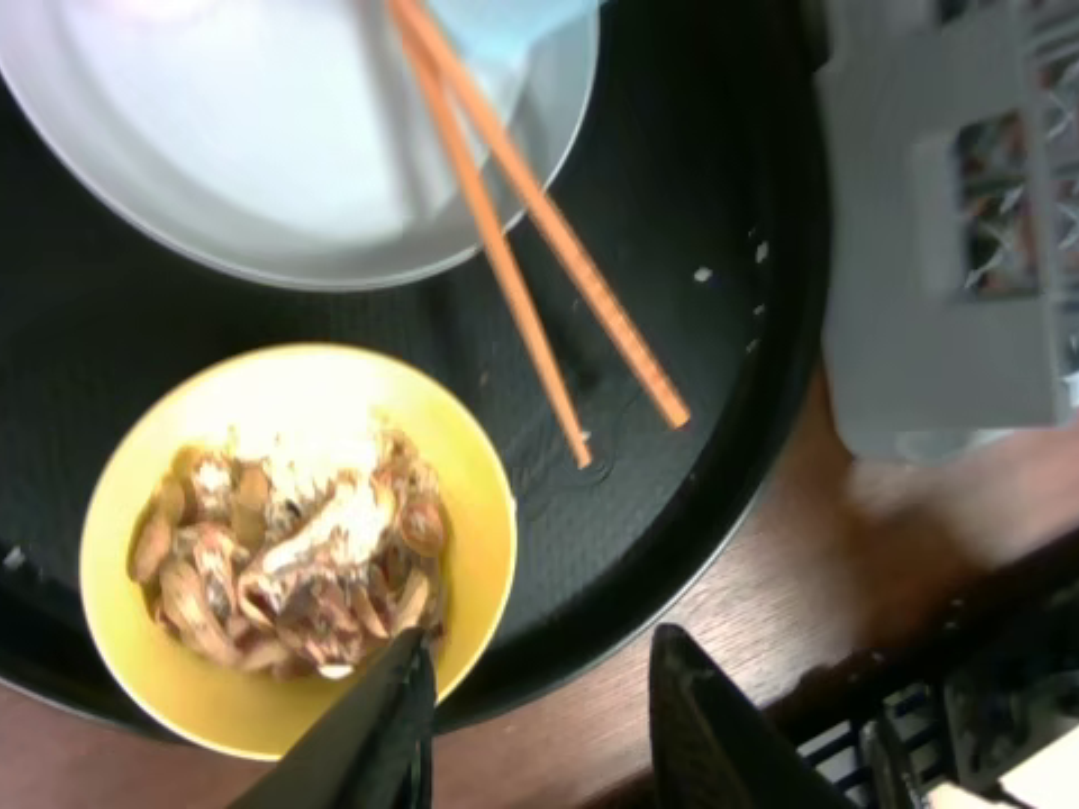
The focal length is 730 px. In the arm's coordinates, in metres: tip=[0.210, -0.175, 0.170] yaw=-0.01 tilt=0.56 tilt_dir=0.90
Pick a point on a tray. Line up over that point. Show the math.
Tray: pixel (19, 322)
Where the gripper would land: (373, 493)
Error right in the image ≈ -0.106 m
Error up in the image ≈ 0.054 m
Image right, in the arm's axes = (cos(yaw), sin(yaw)) = (cos(-0.01), sin(-0.01)) = (1.000, -0.010)
Image up, in the arm's axes = (-sin(yaw), cos(yaw)) = (0.010, 1.000)
Move = error right × image right + error up × image up = -0.106 × (1.000, -0.010) + 0.054 × (0.010, 1.000) = (-0.105, 0.055) m
Target = tip + move = (0.210, -0.175) + (-0.105, 0.055) = (0.105, -0.120) m
Length of the move = √((-0.105)² + 0.055²) = 0.119 m
Lined up before the move (within 0.02 m)? 0.119 ≥ 0.02, so no
